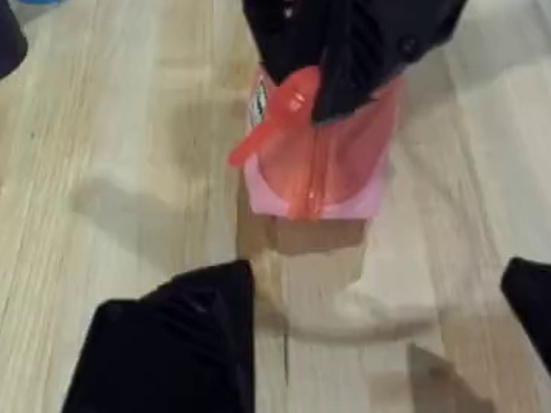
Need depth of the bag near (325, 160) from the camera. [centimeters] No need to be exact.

Looks like 27 centimeters.

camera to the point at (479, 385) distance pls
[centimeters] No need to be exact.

The point at (479, 385) sits about 31 centimeters away.

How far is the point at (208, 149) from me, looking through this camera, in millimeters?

I'd say 403 millimeters.

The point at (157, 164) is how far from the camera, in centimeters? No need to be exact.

Maybe 40 centimeters.

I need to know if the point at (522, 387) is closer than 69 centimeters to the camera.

Yep.

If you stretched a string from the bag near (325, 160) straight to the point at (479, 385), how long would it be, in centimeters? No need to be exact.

~15 centimeters

